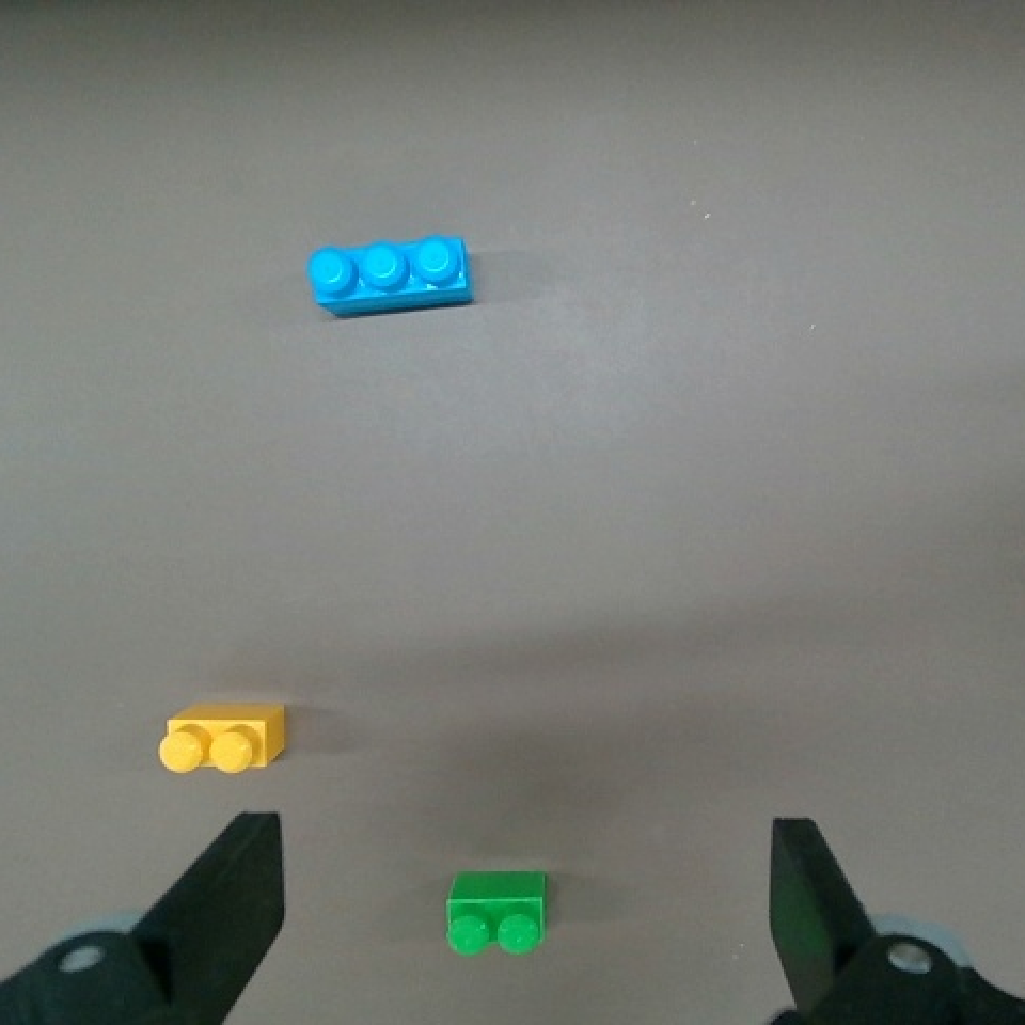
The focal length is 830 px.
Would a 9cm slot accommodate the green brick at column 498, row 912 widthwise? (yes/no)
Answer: yes
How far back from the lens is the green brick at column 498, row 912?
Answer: 53.3cm
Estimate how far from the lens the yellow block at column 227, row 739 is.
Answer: 51.1cm
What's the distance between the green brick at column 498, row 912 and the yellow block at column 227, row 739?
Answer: 20.5cm
